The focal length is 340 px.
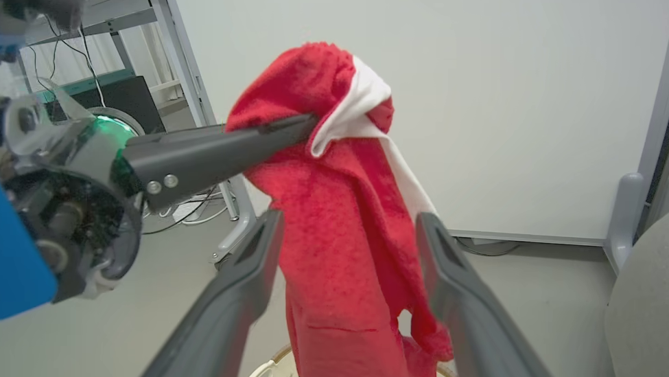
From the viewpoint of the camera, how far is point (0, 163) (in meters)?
0.098

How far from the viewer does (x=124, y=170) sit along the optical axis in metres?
0.121

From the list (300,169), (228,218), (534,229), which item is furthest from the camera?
(228,218)

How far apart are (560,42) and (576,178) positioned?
0.276 m

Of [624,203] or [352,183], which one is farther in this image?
[624,203]

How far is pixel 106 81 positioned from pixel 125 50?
0.335 m

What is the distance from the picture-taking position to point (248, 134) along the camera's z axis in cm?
13.9

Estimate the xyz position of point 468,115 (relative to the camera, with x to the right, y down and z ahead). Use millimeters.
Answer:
(275, -150, 686)

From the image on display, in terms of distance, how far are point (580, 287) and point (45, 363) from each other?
124.9 centimetres

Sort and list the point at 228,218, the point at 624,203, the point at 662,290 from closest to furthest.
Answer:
the point at 662,290, the point at 624,203, the point at 228,218

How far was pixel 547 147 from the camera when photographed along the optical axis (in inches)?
25.90

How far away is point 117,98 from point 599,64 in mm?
2054

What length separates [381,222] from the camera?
0.161 m

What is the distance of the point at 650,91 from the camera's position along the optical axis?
547mm

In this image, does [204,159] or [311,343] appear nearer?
[204,159]

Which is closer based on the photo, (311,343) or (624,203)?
(311,343)

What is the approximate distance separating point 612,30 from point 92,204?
0.735m

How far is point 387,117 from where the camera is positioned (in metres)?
0.162

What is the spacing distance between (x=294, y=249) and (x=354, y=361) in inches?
2.50

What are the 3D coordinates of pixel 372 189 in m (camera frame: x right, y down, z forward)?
(0.018, 0.000, 0.159)

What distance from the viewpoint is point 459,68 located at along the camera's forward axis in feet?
2.134

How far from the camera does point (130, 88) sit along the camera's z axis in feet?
6.284

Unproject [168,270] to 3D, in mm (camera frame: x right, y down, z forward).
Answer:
(-507, 250, 1033)
